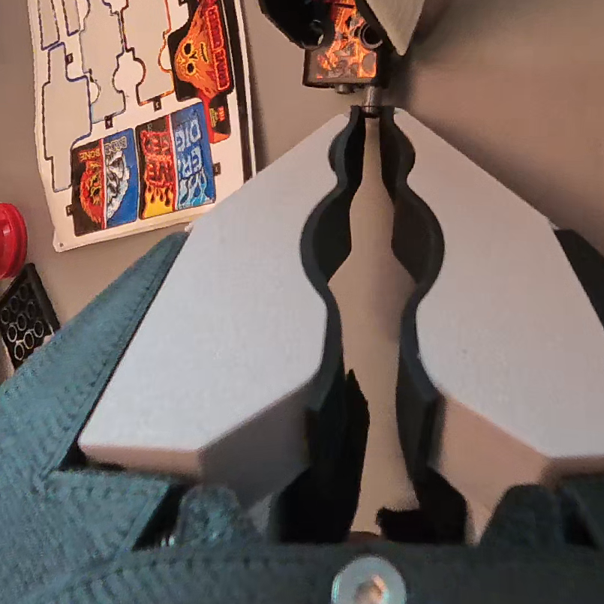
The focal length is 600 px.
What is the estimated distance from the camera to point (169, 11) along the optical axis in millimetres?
187

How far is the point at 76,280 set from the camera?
23.4 cm

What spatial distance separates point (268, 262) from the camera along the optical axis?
9.0cm

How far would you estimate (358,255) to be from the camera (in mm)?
159

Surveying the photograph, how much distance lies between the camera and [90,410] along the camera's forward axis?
7.6 cm

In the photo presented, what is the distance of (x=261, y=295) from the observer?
8.6 centimetres

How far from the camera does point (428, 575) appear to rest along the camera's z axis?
0.182 ft
